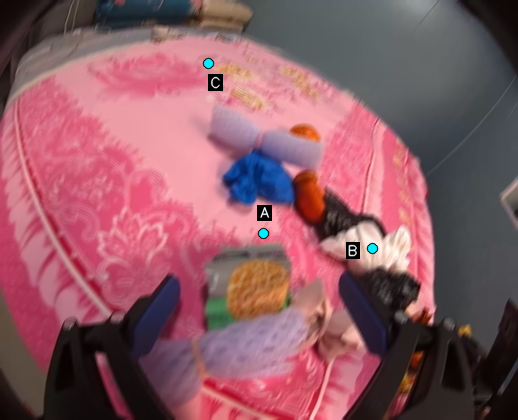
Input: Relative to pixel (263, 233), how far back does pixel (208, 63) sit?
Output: approx. 211 millimeters
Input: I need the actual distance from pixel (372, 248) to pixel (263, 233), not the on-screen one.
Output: approx. 130 millimeters
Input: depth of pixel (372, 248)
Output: approx. 204 millimeters
